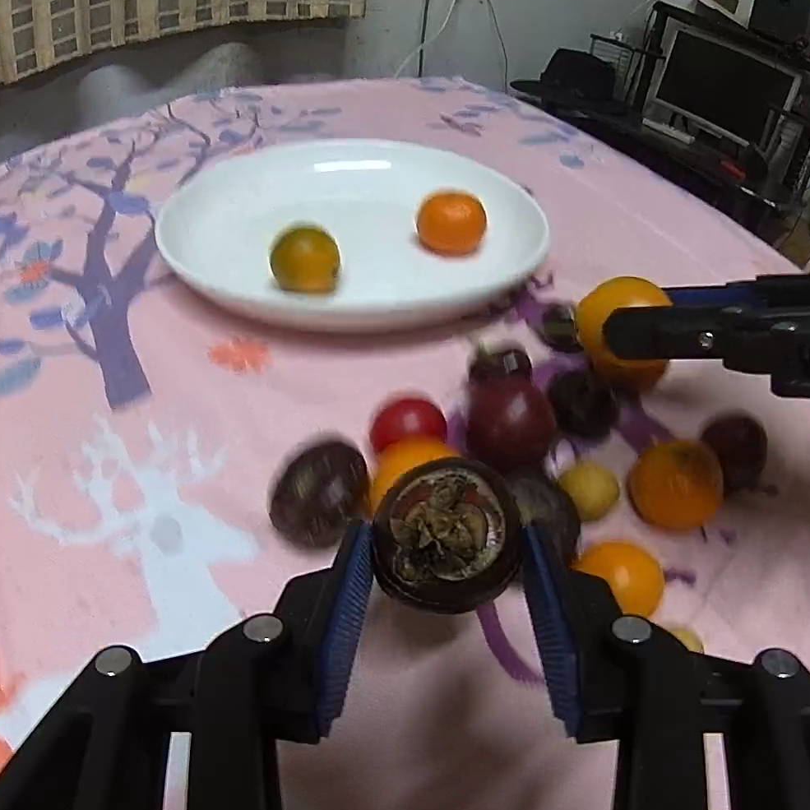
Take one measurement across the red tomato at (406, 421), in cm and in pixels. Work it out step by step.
Real size ≈ 2.9 cm
Opposite edges: (371, 429), (442, 414)
Size in the image = √((442 - 371)² + (429 - 414)²) = 73 px
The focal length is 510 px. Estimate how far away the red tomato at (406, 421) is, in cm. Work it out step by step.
Depth = focal length × real size / size in the image = 510 × 2.9 / 73 = 20.3 cm
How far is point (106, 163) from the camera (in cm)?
38.2
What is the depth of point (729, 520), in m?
0.210
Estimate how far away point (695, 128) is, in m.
1.254
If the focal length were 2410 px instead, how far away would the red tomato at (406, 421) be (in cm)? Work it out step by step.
Depth = focal length × real size / size in the image = 2410 × 2.9 / 73 = 95.7 cm
